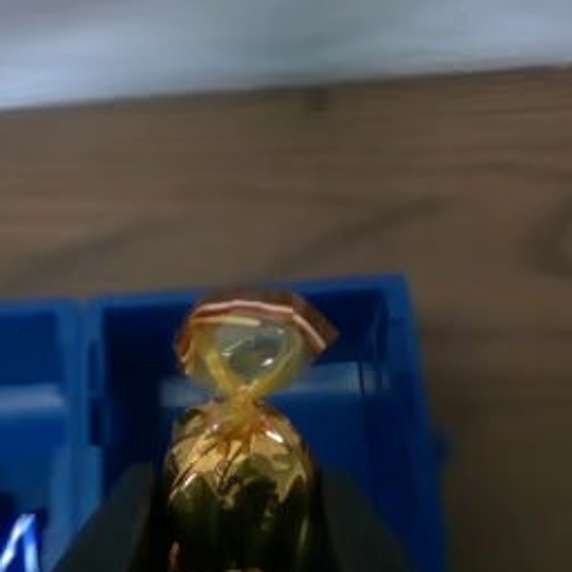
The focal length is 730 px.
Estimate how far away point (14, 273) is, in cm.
31.6
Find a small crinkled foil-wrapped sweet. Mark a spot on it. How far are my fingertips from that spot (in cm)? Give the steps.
Where the fingertips would meet: at (255, 468), depth ≈ 9.9 cm
Small crinkled foil-wrapped sweet: at (240, 470), depth ≈ 8.2 cm
Forward = object depth - fingertip depth = 8.2 - 9.9 = -1.7 cm
Right of the fingertips ≈ -0.2 cm
Down from the fingertips ≈ -0.5 cm
Total distance = sqrt(forward^2 + right^2 + down^2) = sqrt((-1.7)^2 + (-0.2)^2 + (-0.5)^2) = 1.8 cm
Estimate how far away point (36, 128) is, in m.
0.345
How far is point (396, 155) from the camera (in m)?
0.332
